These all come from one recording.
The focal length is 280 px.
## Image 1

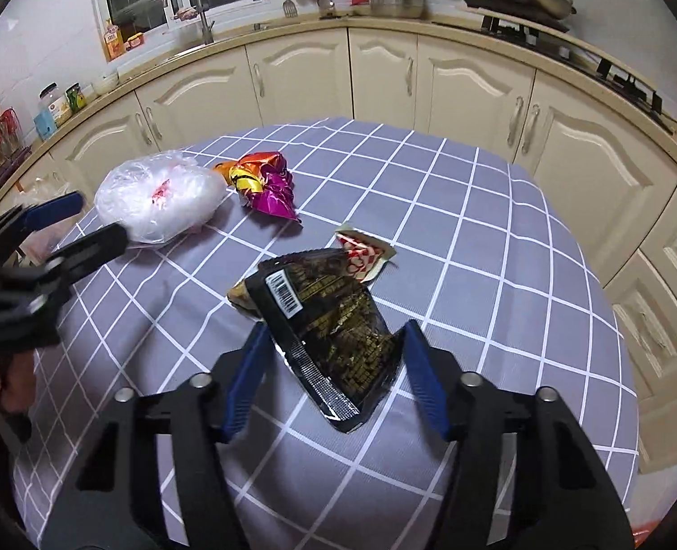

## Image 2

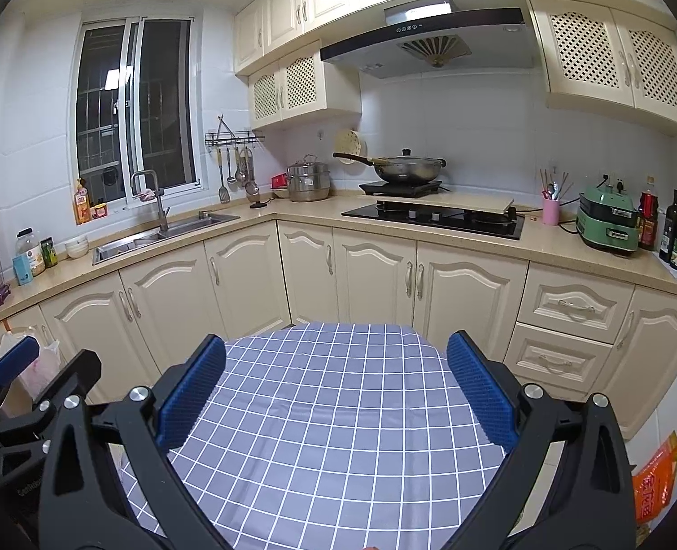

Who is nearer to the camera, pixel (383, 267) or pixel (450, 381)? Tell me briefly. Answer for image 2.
Pixel (450, 381), it seems.
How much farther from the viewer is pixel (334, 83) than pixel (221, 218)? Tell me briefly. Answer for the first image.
Pixel (334, 83) sits 31.0 inches further back.
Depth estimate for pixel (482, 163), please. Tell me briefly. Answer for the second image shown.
45.4 inches.
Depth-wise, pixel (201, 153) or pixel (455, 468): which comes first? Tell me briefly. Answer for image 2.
Pixel (455, 468) is closer.
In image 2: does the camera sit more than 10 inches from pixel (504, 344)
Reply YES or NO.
YES.
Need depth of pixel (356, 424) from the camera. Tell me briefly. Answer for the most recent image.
I'd estimate 13.8 inches.
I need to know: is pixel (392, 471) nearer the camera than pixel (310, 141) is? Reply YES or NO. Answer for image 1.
YES.
